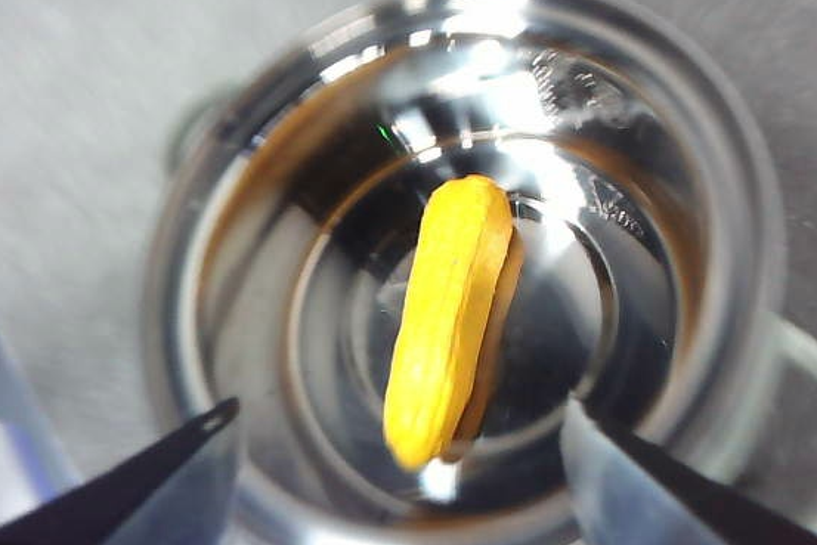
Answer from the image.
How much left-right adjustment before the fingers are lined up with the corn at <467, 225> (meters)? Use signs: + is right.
0.028
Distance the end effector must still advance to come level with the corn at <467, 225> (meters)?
0.170
